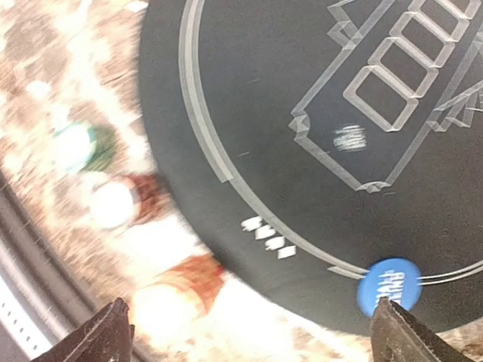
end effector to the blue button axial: 8.8cm
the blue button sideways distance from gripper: Right by 10.5cm
